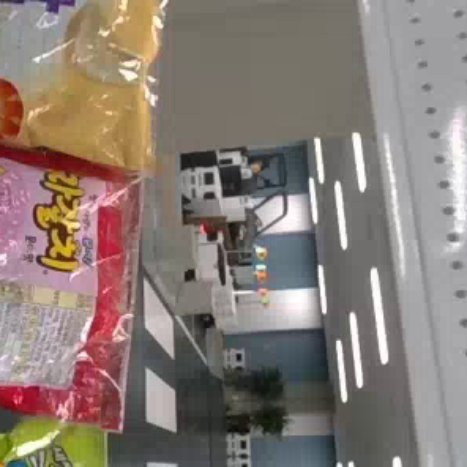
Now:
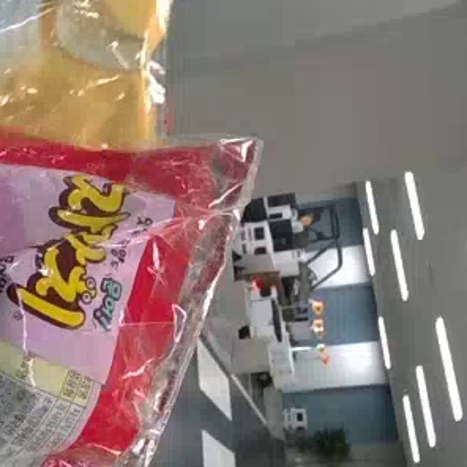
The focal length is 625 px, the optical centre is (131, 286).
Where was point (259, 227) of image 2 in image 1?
[209, 172]
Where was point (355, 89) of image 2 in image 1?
[306, 53]
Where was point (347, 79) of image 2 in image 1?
[300, 44]
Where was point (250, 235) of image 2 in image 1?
[200, 180]
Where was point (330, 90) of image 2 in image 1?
[283, 53]
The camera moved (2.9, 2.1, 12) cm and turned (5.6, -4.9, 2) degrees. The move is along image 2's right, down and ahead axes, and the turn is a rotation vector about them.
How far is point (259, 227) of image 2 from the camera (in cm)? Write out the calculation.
Same point in image 1: (209, 172)
Lens distortion: small
Without the rotation = (209, 172) rotated by (-5.6, 4.9, -2) degrees = (260, 229)
Disparity in y = 229 - 227 = 2 px, too small to triangulate
Depth by eye ≈ 758.9 cm
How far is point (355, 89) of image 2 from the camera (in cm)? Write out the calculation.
Same point in image 1: (306, 53)
Lens distortion: small
Without the rotation = (306, 53) rotated by (-5.6, 4.9, -2) degrees = (351, 108)
Disparity in y = 108 - 89 = 19 px
Pixels from centre = 108 - 286 = -178 px
Depth = (focal length * move down - pixels from centre * move ahead) / disparity = (625 * 2.1 - (-178) * 12) / 19 = (1312.5 - (-2136)) / 19 = 3448.5 / 19 = 181.5 cm
